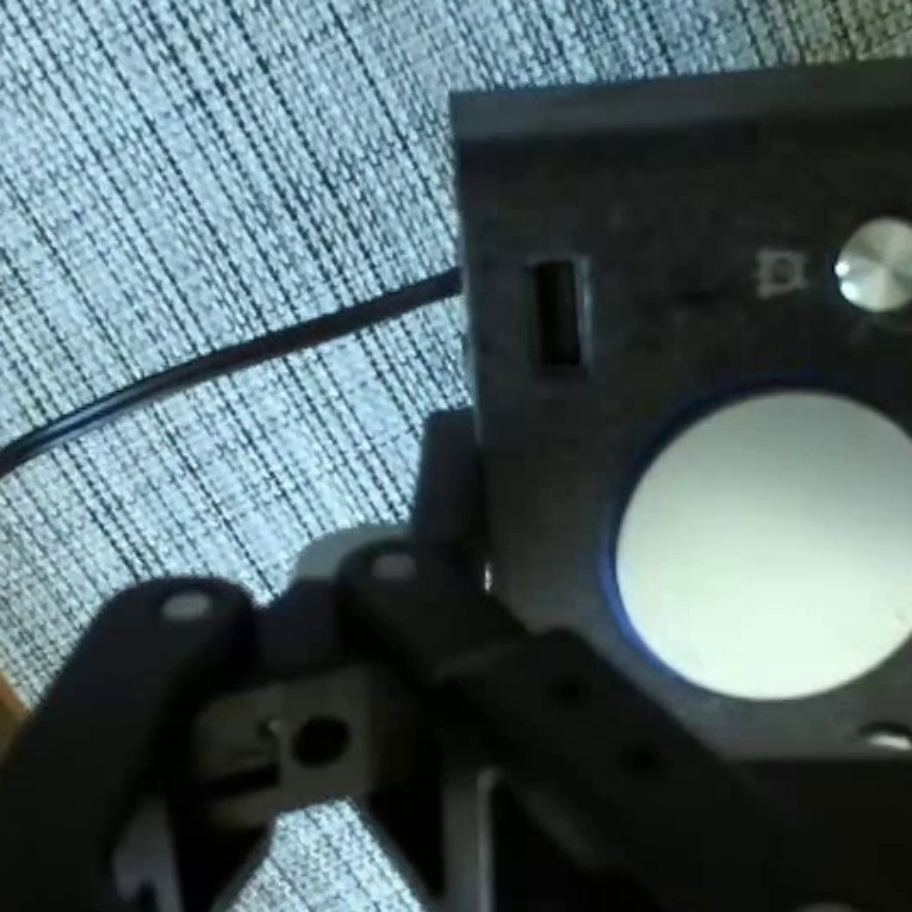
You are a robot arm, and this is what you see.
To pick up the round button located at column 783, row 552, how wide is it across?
3.9 cm

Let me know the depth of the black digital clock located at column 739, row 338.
13.8 cm

